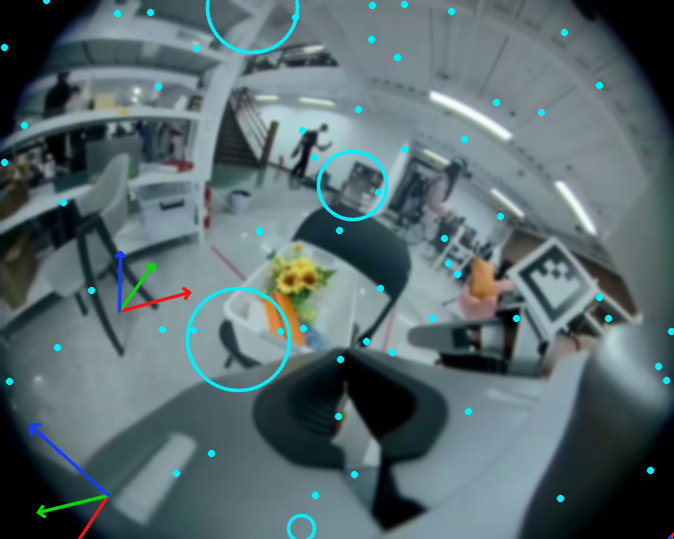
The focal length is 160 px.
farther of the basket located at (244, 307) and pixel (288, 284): pixel (288, 284)
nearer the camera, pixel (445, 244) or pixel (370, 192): pixel (445, 244)
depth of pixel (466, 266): 2.95 metres
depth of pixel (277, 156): 4.25 metres
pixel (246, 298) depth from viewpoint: 0.33 metres
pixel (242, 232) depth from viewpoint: 1.52 metres
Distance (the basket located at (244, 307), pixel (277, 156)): 5.70 metres
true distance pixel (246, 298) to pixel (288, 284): 0.12 metres
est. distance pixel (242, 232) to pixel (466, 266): 4.04 metres
